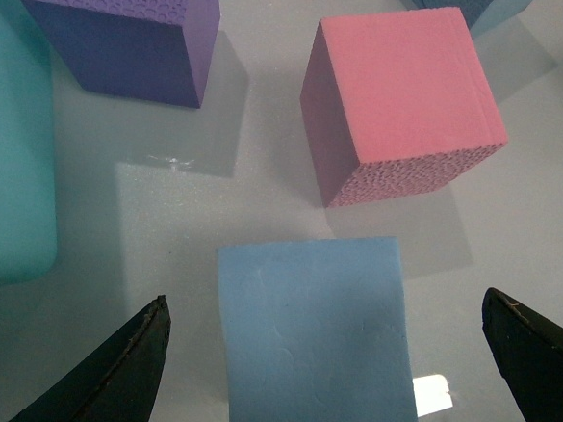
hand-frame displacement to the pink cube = right by 1.3 inches / up by 1.2 inches / forward by 2.4 inches
